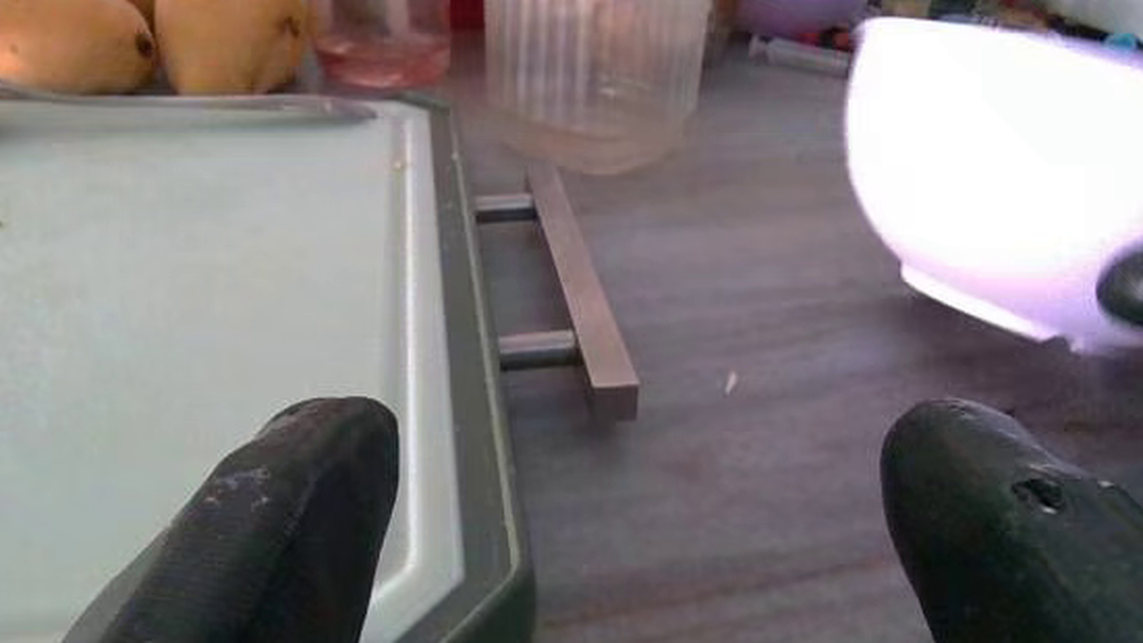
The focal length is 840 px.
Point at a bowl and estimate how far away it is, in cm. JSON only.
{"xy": [1019, 158], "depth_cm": 18.0}
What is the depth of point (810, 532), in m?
0.169
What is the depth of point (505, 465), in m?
0.153
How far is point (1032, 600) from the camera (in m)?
0.067
